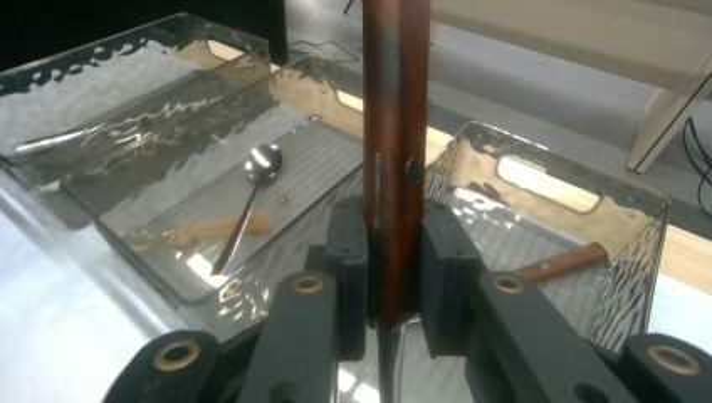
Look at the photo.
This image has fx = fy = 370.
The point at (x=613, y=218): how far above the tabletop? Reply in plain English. It's 40 millimetres up.
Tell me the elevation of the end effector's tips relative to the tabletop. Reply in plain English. I'd estimate 167 millimetres.
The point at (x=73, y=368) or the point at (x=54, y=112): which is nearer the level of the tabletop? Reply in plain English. The point at (x=73, y=368) is lower.
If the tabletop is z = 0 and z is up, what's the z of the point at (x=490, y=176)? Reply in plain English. It's 28 millimetres up.
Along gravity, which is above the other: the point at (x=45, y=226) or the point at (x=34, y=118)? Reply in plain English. The point at (x=34, y=118) is higher.
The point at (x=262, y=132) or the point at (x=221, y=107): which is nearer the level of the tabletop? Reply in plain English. The point at (x=262, y=132) is lower.
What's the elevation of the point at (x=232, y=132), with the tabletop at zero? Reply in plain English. Its height is 39 millimetres.
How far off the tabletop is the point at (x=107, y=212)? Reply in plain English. It's 35 millimetres up.
